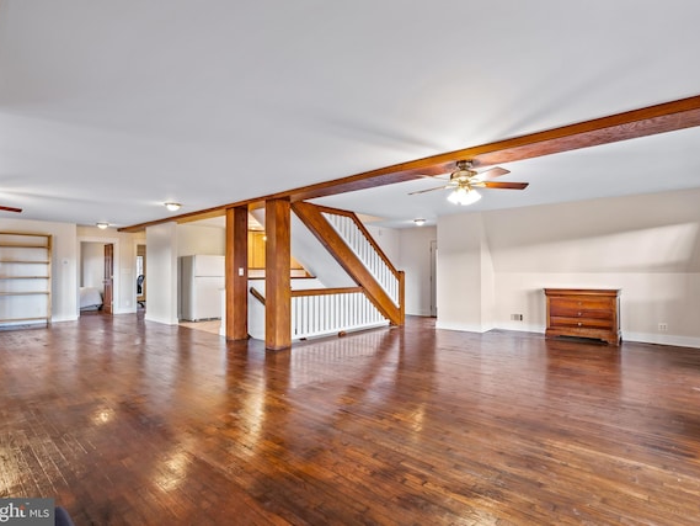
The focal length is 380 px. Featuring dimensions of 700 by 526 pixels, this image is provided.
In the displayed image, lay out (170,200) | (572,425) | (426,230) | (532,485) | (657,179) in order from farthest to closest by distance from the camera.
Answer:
1. (426,230)
2. (170,200)
3. (657,179)
4. (572,425)
5. (532,485)

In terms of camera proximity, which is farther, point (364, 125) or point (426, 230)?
point (426, 230)

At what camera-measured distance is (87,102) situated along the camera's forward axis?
8.81 feet

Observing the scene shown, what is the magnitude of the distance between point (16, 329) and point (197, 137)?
748cm

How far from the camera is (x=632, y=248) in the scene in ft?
19.5

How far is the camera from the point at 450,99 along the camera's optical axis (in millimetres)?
2573

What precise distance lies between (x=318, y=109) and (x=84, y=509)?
2.70m

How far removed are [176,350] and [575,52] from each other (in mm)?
5902

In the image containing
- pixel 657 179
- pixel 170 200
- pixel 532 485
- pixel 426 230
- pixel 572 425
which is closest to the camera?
pixel 532 485

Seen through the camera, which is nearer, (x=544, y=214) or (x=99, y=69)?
(x=99, y=69)

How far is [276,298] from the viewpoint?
5.77m

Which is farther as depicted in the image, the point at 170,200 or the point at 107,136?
the point at 170,200

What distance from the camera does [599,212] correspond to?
6016 mm

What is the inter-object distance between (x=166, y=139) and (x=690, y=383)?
5.69 meters

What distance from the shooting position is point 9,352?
225 inches

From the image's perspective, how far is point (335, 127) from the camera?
10.2 feet

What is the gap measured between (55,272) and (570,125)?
422 inches

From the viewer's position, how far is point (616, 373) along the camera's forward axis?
4310 millimetres

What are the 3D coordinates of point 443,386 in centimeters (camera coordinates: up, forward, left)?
(-128, 396, -98)

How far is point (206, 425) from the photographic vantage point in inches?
119

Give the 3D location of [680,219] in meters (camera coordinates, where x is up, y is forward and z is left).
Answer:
(0.63, 5.40, -4.80)

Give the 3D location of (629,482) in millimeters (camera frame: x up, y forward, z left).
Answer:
(-1245, 2132, -1590)

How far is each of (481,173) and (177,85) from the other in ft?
9.04
